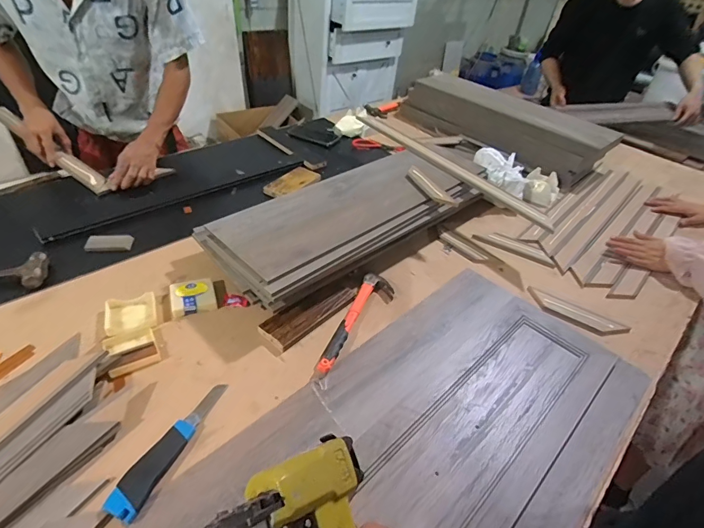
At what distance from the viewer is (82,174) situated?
37.72 inches

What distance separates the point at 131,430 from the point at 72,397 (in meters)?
0.09

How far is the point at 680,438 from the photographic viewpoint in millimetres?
1069

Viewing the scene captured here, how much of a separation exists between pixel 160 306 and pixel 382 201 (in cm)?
47.2

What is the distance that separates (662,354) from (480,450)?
17.16 inches

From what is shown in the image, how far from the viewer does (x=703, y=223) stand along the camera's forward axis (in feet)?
3.61

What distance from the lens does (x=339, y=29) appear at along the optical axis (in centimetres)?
225.6

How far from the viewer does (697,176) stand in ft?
4.40

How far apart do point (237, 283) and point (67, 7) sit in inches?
30.80

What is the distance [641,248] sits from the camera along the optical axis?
3.029ft

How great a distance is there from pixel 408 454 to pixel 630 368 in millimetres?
444

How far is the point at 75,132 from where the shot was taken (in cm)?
113.3

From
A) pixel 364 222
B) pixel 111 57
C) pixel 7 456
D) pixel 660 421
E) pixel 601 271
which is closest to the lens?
pixel 7 456

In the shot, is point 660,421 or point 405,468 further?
point 660,421

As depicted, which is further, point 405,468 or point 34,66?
point 34,66

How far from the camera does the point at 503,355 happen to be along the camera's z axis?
0.68 metres

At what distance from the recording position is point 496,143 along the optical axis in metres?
1.30

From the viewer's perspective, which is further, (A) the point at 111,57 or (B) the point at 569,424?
(A) the point at 111,57

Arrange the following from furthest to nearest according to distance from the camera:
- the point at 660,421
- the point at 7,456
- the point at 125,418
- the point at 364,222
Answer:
the point at 660,421
the point at 364,222
the point at 125,418
the point at 7,456

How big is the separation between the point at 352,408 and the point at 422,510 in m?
0.16

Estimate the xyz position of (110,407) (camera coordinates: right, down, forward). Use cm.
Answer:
(-32.5, 19.3, 53.6)

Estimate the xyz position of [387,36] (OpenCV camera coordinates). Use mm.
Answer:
(226, -1457, 2558)

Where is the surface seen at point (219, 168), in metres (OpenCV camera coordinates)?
(-0.357, -0.257, 1.078)
